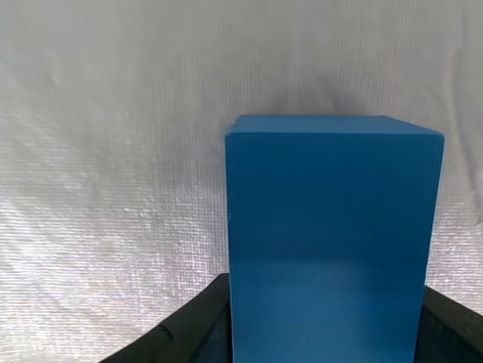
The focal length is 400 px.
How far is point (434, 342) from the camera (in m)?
0.077
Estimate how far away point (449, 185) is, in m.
0.122
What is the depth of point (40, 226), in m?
0.123
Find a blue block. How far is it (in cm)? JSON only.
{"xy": [332, 193], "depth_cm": 7.6}
